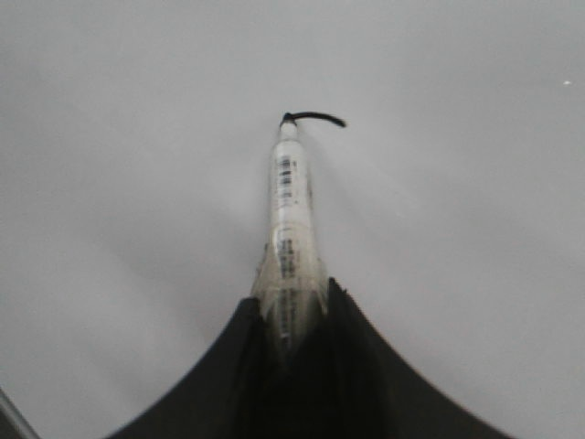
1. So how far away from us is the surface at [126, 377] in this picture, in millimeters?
Approx. 199 mm
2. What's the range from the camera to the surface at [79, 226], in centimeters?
Approx. 22.2 cm
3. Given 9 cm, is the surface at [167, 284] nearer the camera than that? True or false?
False
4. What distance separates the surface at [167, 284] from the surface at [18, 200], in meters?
Approx. 0.094 m
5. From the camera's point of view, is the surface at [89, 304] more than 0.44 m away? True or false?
False
